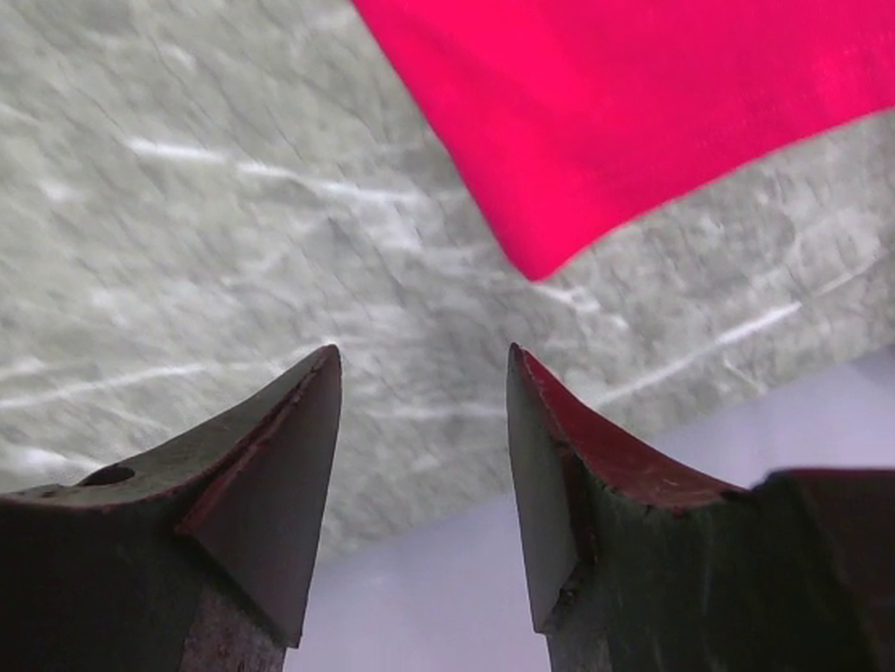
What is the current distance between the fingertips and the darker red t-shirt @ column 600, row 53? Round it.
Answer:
around 4 in
